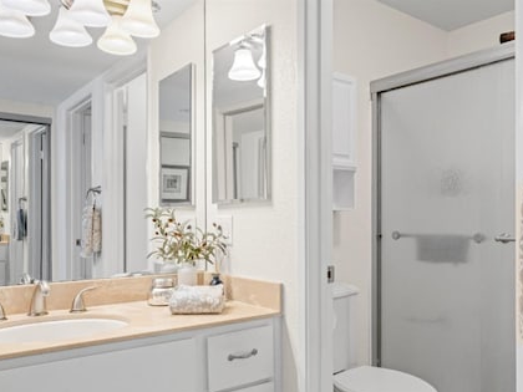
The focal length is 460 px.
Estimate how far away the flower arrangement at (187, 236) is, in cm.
208.6
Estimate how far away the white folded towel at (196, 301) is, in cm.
170.5
